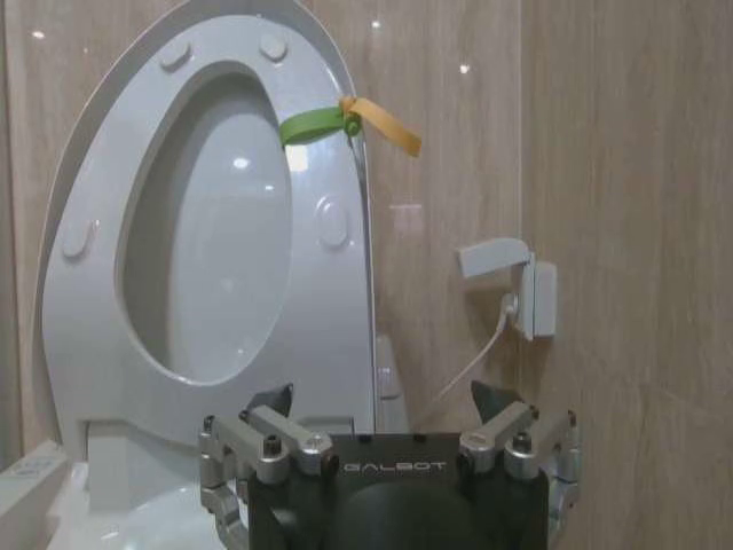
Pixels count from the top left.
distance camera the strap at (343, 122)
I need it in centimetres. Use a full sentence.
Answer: The strap at (343, 122) lies at roughly 44.1 cm from the camera.
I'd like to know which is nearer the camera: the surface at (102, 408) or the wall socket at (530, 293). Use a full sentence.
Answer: Of the surface at (102, 408) and the wall socket at (530, 293), the camera is closer to the surface at (102, 408).
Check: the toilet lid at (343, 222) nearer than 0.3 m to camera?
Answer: no
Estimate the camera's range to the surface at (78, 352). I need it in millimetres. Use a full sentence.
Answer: The surface at (78, 352) has a depth from the camera of 423 mm.
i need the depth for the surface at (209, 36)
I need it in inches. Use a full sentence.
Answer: Looking through the camera, the surface at (209, 36) is about 19.5 in away.
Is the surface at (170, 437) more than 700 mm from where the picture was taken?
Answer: no
